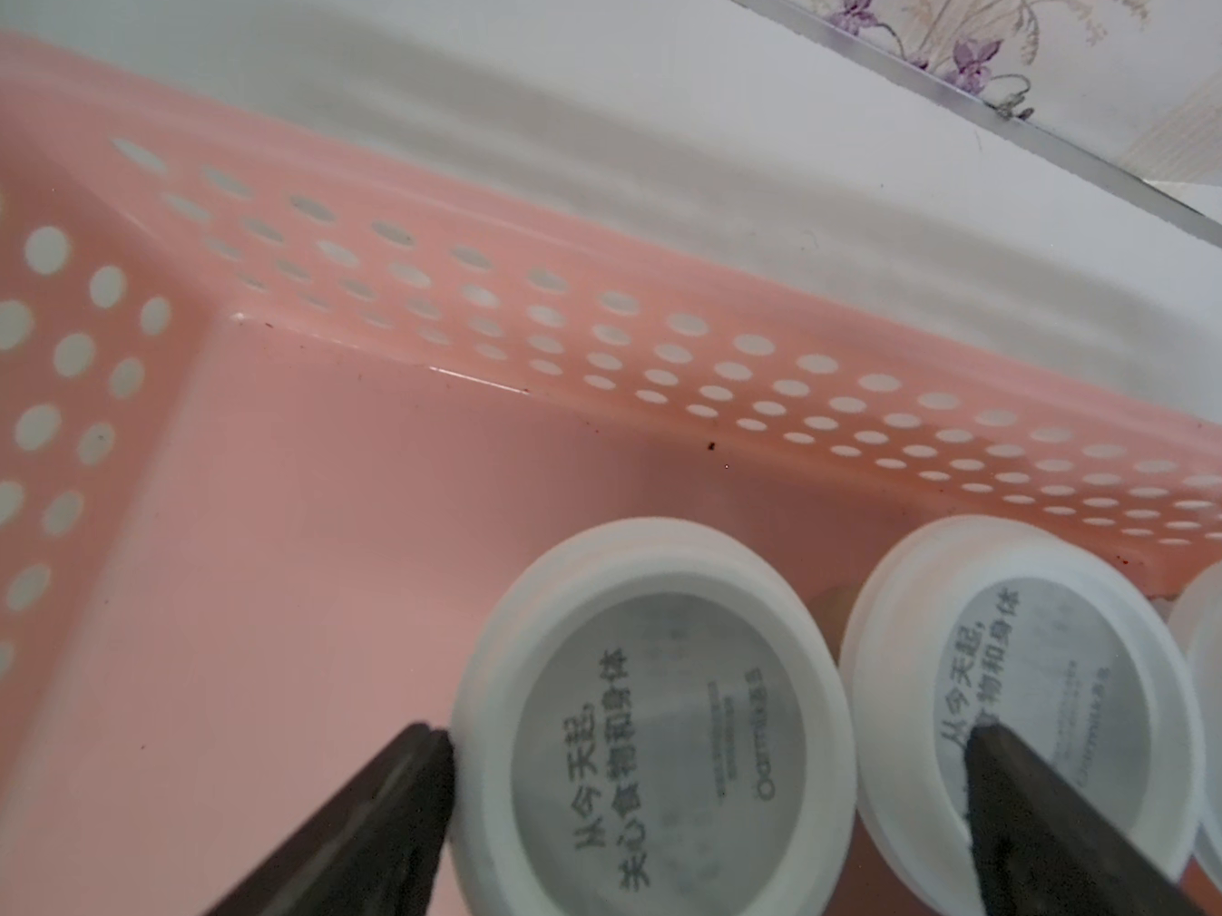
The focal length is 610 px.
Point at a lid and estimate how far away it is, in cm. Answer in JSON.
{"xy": [651, 828], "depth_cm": 9.4}
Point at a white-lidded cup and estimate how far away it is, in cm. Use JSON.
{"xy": [1002, 628], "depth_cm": 11.9}
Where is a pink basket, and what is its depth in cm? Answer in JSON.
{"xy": [240, 385], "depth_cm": 16.5}
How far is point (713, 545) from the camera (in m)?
0.102
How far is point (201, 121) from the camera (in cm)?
10.4
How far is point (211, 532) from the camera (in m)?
0.155
